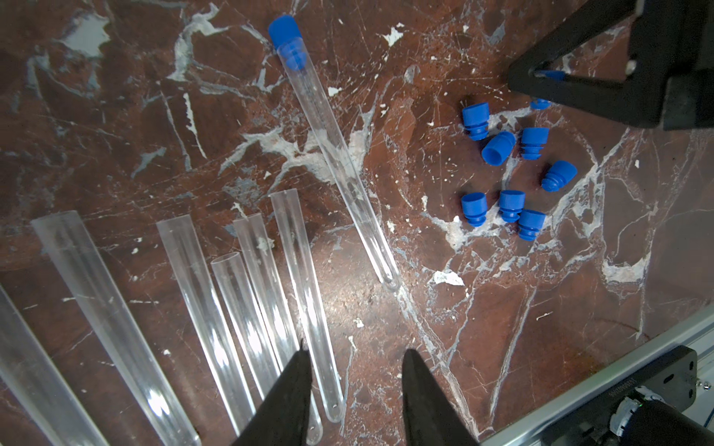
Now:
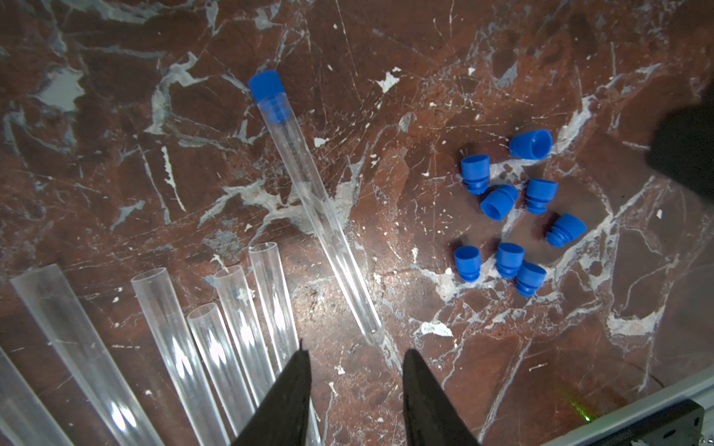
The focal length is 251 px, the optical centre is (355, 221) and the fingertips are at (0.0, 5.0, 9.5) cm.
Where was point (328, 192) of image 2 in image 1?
[344, 139]
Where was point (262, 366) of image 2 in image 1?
[282, 320]
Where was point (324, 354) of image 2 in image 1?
[343, 306]
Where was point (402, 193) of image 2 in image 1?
[410, 142]
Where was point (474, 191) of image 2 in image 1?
[476, 137]
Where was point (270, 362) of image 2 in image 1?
[290, 316]
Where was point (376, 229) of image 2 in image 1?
[388, 177]
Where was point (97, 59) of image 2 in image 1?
[122, 6]
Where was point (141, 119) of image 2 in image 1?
[164, 66]
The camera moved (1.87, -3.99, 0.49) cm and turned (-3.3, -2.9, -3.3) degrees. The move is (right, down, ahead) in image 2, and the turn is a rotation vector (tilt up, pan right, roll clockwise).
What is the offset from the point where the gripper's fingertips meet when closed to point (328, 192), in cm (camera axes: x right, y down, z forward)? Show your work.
Match in image 1: (344, 139)
Lens distortion: small
With the camera's turn undone = (344, 139) rotated by (3.3, 2.9, 3.3) degrees = (362, 123)
Disparity in y = 123 − 192 = -69 px
Pixels from centre = 123 − 221 = -98 px
Depth = (focal length × move down − pixels from centre × move ahead) ÷ disparity = (251 × (-3.99) − (-98) × 0.49) ÷ (-69) = (-1001.49 − (-48.02)) ÷ (-69) = -953.47 ÷ (-69) = 13.8 cm
Right of the camera = (x − centre x) × depth ÷ focal length = (328 − 355) × 13.8 ÷ 251 = -1.5 cm
Down from the camera = (y − centre y) × depth ÷ focal length = (192 − 221) × 13.8 ÷ 251 = -1.6 cm
From the fingertips = (right, down, depth) − fingertips = (-1.5, -1.6, 13.8) − (0.0, 5.0, 9.5) = (-1.5, -6.6, 4.3) cm
Between the fingers? no
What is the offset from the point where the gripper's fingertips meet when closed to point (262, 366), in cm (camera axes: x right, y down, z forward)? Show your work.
Match in image 1: (282, 320)
Lens distortion: small
With the camera's turn undone = (282, 320) rotated by (3.3, 2.9, 3.3) degrees = (292, 299)
Disparity in y = 299 − 366 = -67 px
Pixels from centre = 299 − 221 = 78 px
Depth = (focal length × move down − pixels from centre × move ahead) ÷ disparity = (251 × (-3.99) − 78 × 0.49) ÷ (-67) = (-1001.49 − 38.22) ÷ (-67) = -1039.71 ÷ (-67) = 15.5 cm
Right of the camera ≈ -5.8 cm
Down from the camera ≈ 8.4 cm
From the fingertips = (right, down, depth) − fingertips = (-5.8, 8.4, 15.5) − (0.0, 5.0, 9.5) = (-5.8, 3.4, 6.0) cm
Between the fingers? no
